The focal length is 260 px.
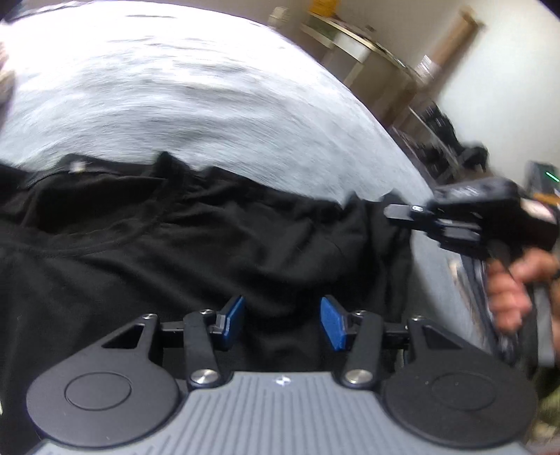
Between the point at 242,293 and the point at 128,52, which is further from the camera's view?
the point at 128,52

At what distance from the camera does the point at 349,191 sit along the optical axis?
1.087 feet

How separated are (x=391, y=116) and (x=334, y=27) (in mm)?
686

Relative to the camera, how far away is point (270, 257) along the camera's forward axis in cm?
21.0

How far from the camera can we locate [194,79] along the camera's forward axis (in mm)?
332

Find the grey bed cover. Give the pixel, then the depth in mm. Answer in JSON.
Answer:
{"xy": [210, 105], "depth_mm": 310}

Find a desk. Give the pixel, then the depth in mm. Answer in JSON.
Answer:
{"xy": [367, 53], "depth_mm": 1076}

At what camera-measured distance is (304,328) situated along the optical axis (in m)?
0.19

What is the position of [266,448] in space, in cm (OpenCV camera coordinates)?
(-0.3, 4.1, 4.0)

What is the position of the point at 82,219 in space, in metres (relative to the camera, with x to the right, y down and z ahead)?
(-0.154, -0.018, 0.158)

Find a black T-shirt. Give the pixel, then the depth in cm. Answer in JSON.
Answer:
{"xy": [175, 252], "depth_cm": 18.0}

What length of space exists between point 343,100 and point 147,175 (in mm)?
559

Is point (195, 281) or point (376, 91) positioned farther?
point (376, 91)

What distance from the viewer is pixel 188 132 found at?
0.26m

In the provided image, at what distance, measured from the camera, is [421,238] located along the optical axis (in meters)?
0.37

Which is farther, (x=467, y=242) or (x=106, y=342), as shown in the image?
(x=467, y=242)

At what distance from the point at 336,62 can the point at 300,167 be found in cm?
139.0

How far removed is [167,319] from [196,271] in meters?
0.04

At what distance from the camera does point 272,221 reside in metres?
0.24

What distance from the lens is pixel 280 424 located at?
0.05m
